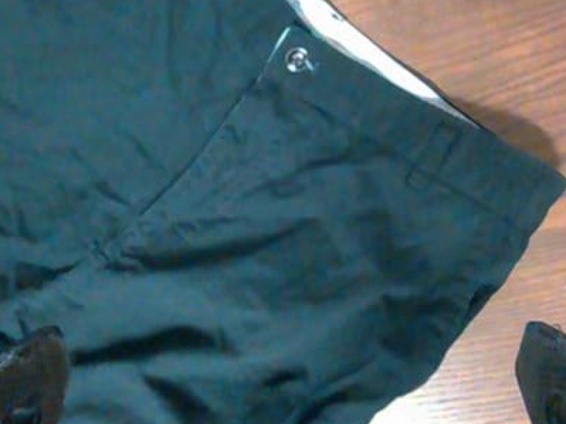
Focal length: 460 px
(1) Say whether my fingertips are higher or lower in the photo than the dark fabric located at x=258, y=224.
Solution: lower
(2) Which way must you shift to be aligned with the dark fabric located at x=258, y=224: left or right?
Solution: left
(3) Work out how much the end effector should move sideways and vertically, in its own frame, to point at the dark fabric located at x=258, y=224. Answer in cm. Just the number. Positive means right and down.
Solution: -2.2, 8.5
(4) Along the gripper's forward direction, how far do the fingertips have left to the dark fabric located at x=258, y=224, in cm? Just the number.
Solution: 22.0
